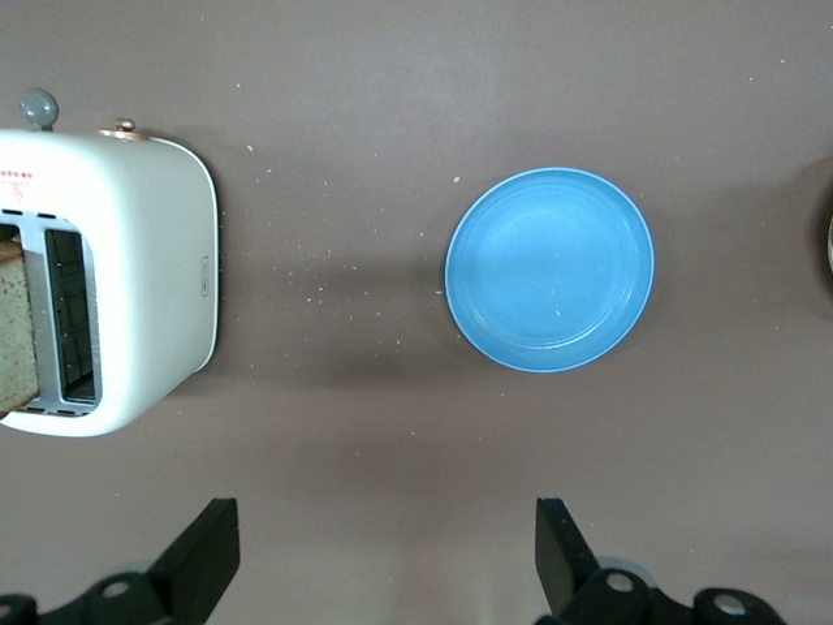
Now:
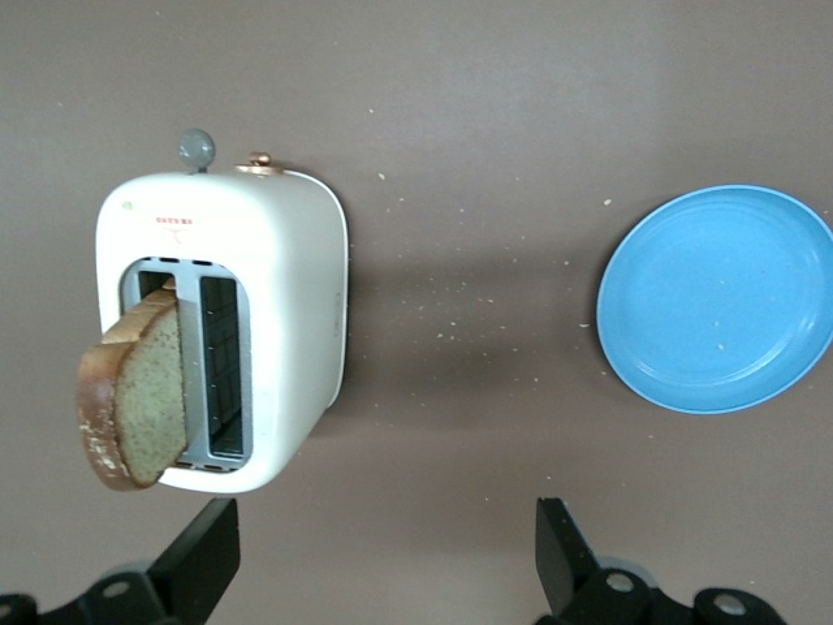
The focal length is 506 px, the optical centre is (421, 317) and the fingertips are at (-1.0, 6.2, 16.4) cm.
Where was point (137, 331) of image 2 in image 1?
out of view
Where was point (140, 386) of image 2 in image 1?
out of view
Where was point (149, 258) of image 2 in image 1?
out of view
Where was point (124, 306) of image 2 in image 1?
out of view
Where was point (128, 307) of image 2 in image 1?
out of view
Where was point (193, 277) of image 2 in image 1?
[38, 230]
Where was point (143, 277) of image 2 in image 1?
out of view
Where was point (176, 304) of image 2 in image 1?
[22, 254]
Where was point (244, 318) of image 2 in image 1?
[89, 270]
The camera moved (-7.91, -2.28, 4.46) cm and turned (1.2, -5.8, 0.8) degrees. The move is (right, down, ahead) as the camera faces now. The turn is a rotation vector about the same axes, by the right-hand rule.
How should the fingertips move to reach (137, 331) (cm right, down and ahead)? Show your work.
Match in image 1: out of view, so can't triangulate
Estimated depth ≈ 28.6 cm
Right of the camera = (x − centre x) × depth / focal length = (137 − 421) × 28.6 / 506 = -16.1 cm
Down from the camera = (y − centre y) × depth / focal length = (331 − 317) × 28.6 / 506 = 0.8 cm
From the fingertips = (right, down, depth) − fingertips = (-16.1, 0.8, 28.6) − (-1.0, 6.2, 16.4) = (-15.1, -5.4, 12.2) cm
If I closed now, would that point be between the fingertips? no
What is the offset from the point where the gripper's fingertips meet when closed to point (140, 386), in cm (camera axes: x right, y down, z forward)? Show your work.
Match in image 1: out of view, so can't triangulate
Estimated depth ≈ 29.0 cm
Right of the camera = (x − centre x) × depth / focal length = (140 − 421) × 29.0 / 506 = -16.1 cm
Down from the camera = (y − centre y) × depth / focal length = (386 − 317) × 29.0 / 506 = 4.0 cm
From the fingertips = (right, down, depth) − fingertips = (-16.1, 4.0, 29.0) − (-1.0, 6.2, 16.4) = (-15.1, -2.2, 12.6) cm
If I closed now, would that point be between the fingertips? no
